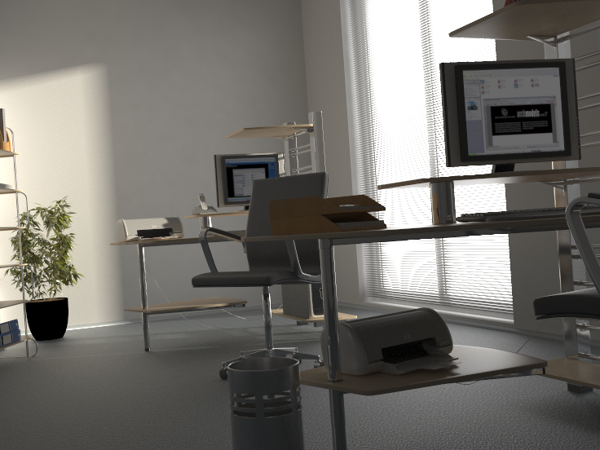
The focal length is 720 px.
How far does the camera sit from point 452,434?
2529mm

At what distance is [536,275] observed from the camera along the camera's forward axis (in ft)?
14.5

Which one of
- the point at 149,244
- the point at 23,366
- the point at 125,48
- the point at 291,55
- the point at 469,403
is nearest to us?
the point at 469,403

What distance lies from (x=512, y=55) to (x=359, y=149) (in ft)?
6.92

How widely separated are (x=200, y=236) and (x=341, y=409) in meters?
1.82

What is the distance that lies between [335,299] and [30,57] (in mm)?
4910

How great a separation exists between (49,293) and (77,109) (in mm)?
1622

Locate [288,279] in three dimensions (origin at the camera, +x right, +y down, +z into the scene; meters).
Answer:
(-0.06, 0.27, 3.58)

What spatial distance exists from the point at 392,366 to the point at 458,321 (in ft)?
9.85

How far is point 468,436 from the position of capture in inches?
98.4

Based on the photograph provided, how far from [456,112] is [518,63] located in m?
0.29

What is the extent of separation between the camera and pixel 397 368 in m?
2.27

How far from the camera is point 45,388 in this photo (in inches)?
146

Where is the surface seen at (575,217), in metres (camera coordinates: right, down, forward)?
(0.64, -0.02, 1.71)

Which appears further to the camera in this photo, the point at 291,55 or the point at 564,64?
the point at 291,55

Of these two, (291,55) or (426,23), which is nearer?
(426,23)

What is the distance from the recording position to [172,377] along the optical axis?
12.5ft

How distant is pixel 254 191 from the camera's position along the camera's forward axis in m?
4.17

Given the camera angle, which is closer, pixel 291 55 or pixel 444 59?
pixel 444 59

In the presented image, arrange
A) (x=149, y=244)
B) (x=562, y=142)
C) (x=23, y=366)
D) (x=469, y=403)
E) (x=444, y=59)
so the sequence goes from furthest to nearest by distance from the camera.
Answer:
(x=444, y=59) → (x=149, y=244) → (x=23, y=366) → (x=469, y=403) → (x=562, y=142)

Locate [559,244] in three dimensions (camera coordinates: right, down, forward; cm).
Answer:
(107, 8, 305)

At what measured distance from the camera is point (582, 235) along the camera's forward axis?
170 centimetres

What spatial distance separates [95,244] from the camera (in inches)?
248
